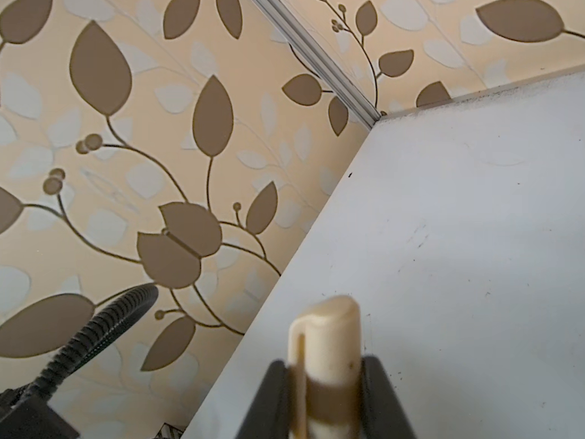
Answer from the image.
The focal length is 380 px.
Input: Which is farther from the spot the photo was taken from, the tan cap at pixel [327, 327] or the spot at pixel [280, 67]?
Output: the spot at pixel [280, 67]
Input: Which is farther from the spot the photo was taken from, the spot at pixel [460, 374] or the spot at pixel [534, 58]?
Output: the spot at pixel [534, 58]
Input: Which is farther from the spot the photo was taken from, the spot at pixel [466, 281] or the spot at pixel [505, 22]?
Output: the spot at pixel [505, 22]
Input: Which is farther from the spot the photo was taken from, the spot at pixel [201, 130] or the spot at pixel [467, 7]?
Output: the spot at pixel [201, 130]
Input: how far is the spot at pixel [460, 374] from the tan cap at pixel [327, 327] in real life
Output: 34.2 centimetres
